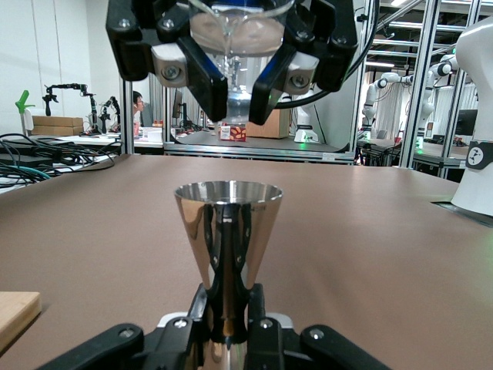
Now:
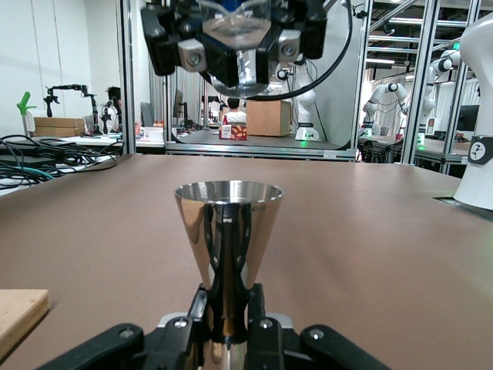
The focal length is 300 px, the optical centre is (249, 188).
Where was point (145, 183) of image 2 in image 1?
[143, 184]
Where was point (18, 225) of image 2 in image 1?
[13, 225]
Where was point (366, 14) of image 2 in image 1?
[366, 17]
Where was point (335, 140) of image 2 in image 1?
[334, 143]
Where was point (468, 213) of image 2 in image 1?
[466, 218]
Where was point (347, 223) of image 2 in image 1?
[344, 226]
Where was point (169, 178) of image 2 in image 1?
[166, 179]
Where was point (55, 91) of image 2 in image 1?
[54, 90]
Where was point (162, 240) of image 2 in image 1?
[157, 242]
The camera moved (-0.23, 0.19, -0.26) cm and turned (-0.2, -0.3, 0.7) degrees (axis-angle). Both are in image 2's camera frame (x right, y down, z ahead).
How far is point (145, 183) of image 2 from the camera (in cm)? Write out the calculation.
In image 1: (143, 184)
Lens distortion: small
Corrected for the turn = (143, 184) rotated by (0.2, 0.3, -0.7) degrees = (145, 184)
Parallax in y = 184 − 183 = 1 px, too small to triangulate
Estimated depth ≈ 73.0 cm
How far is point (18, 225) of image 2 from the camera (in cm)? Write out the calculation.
In image 1: (13, 225)
Lens distortion: small
Corrected for the turn = (13, 225) rotated by (0.2, 0.3, -0.7) degrees = (16, 227)
Parallax in x = 16 − 18 = -2 px, too small to triangulate
Estimated depth ≈ 43.3 cm
